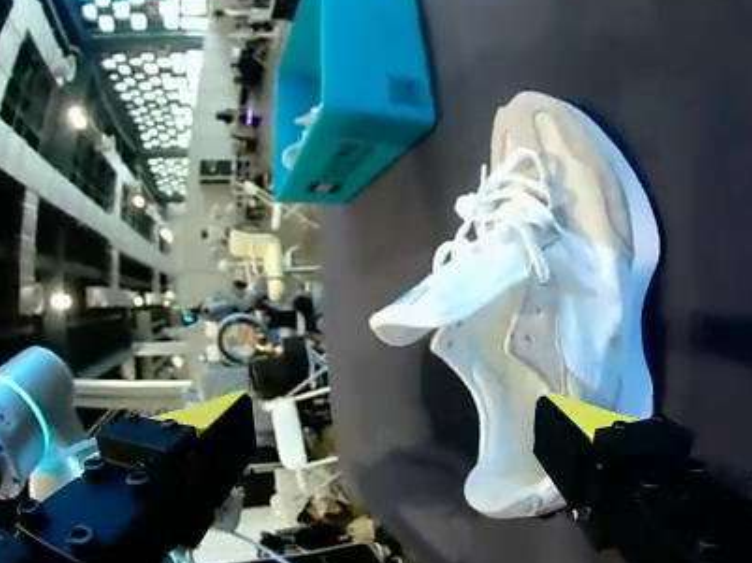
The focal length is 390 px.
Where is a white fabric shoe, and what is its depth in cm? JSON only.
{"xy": [530, 300], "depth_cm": 18.7}
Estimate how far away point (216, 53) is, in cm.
586.8
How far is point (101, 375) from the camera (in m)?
5.35
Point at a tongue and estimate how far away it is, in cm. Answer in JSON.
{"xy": [479, 274], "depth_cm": 18.6}
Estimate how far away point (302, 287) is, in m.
3.68
